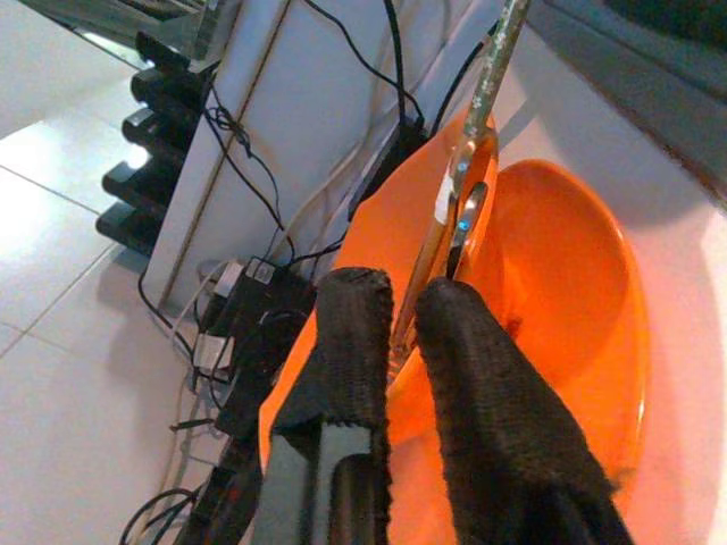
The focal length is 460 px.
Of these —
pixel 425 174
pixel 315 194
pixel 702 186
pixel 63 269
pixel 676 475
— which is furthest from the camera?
pixel 63 269

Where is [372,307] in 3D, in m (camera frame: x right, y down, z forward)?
(0.001, 0.006, 0.086)

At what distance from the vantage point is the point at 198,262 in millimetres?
707

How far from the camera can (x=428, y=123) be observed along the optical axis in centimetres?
50.1

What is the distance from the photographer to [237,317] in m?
0.602

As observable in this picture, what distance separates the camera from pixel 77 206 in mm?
826

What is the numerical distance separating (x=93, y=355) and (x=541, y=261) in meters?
0.686

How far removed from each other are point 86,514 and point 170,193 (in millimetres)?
440

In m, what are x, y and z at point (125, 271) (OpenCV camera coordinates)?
(-0.415, -0.005, 0.782)

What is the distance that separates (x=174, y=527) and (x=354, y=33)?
0.597 m

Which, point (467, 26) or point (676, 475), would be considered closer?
point (676, 475)

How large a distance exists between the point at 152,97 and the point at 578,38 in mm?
526

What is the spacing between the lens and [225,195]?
61.6 centimetres

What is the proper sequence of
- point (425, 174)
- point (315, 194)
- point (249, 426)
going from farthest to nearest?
point (315, 194) > point (249, 426) > point (425, 174)

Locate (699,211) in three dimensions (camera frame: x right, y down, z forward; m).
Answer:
(0.106, -0.020, 0.143)

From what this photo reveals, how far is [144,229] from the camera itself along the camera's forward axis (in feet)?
2.406

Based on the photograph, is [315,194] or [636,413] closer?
[636,413]

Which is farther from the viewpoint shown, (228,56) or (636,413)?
(228,56)

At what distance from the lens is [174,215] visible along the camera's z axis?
0.639 m

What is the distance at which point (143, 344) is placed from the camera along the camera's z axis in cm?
71.1

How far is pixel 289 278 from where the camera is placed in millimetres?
633

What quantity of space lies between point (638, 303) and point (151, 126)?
2.179ft

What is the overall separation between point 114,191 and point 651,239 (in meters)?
0.709
